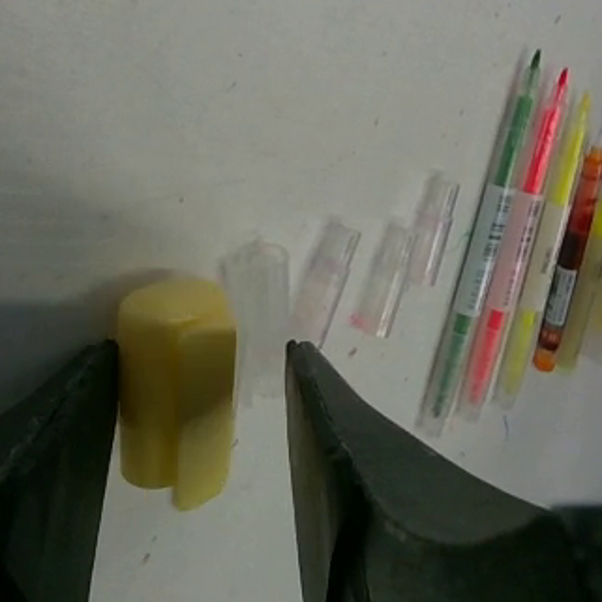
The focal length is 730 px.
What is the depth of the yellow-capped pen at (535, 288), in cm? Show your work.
Physical size ≈ 14.2 cm
Edges: (504, 406), (588, 94)
Size in pixels = √((588 - 504)² + (406 - 94)²) = 323 px
Depth = focal length × physical size / size in pixels = 730 × 14.2 / 323 = 32.1 cm
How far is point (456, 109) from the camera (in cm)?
21.9
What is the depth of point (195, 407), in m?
0.145
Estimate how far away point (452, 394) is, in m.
0.277
